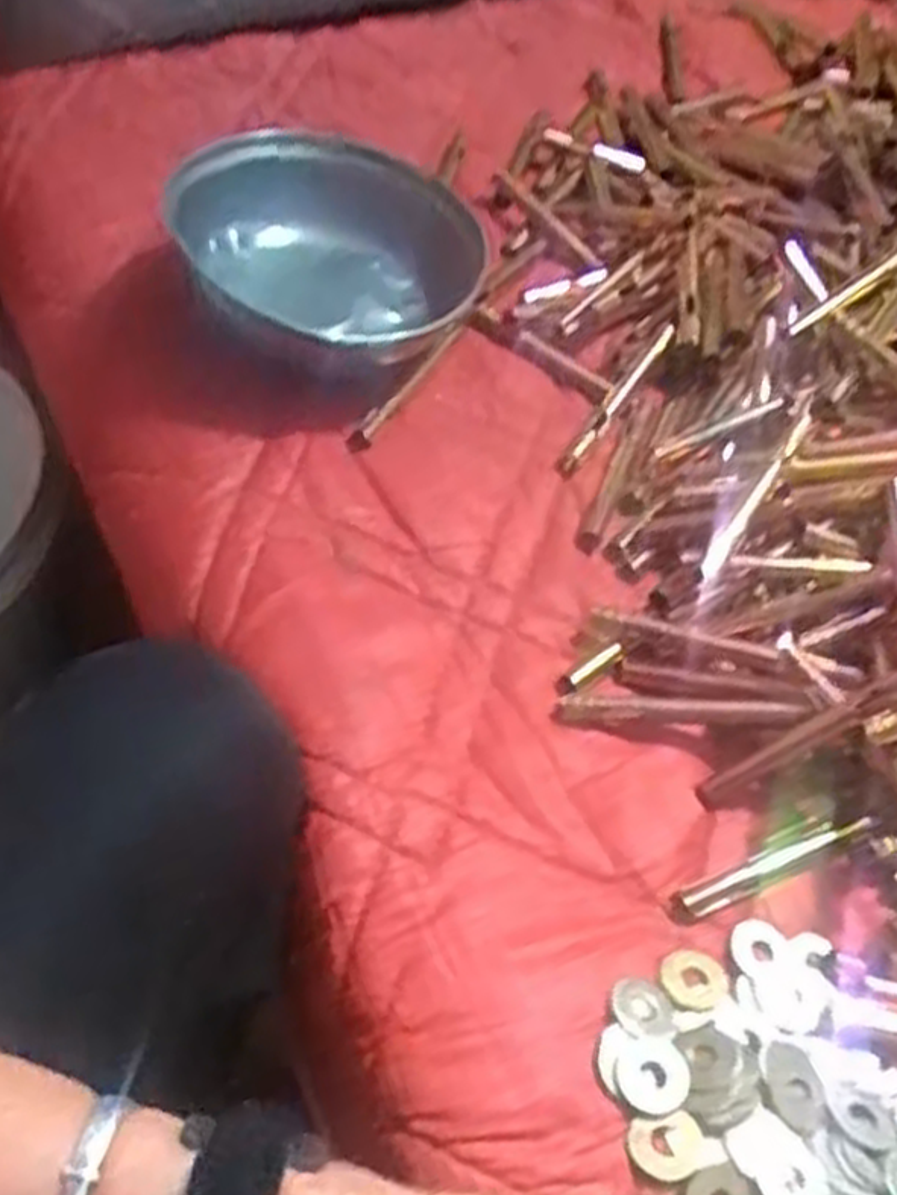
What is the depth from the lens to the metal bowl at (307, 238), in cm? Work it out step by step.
Edge pixels: (171, 240), (487, 240)
Actual size across the line of sight ≈ 14.2 cm
Size in pixels = 487 - 171 = 316 px
Focal length ≈ 1170 px
Distance = focal length · actual size / size in pixels = 1170 · 14.2 / 316 = 52.6 cm
